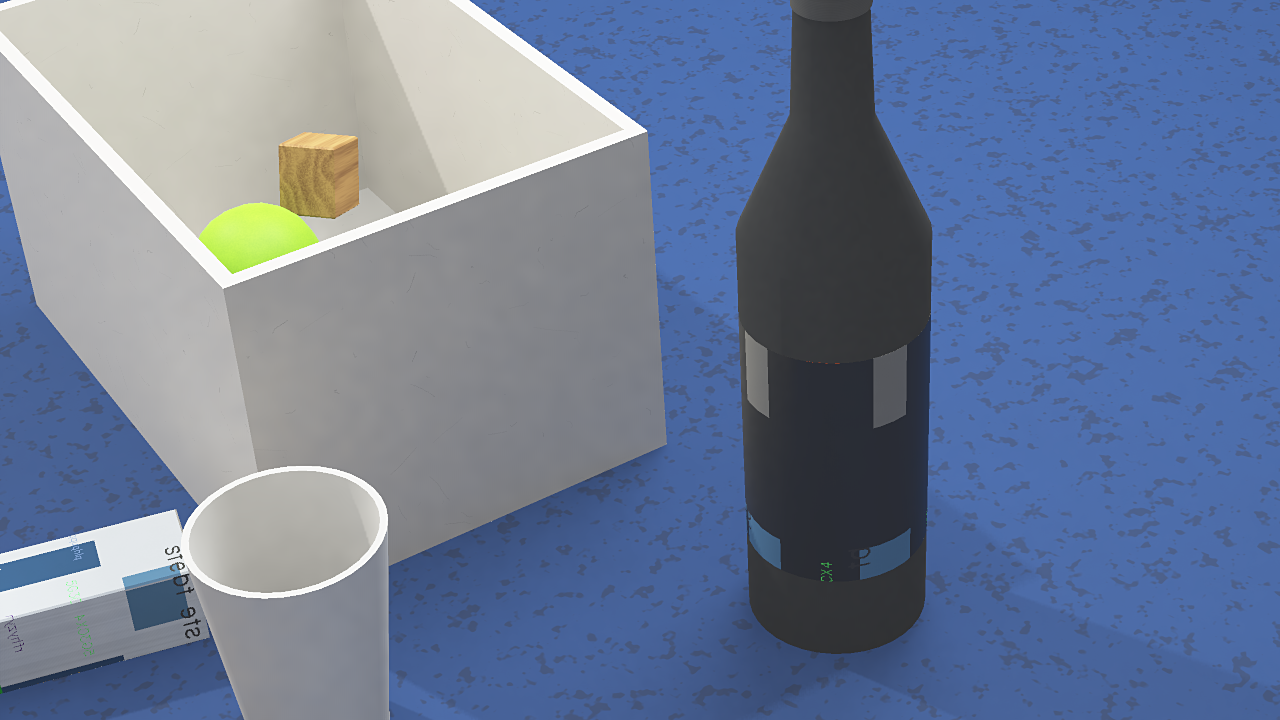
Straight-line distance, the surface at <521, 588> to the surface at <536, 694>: 3 inches.
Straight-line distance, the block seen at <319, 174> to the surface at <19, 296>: 9 inches.
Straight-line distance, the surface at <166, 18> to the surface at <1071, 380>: 19 inches.
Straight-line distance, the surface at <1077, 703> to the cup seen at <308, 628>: 12 inches.
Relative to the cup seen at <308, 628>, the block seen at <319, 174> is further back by 10 inches.
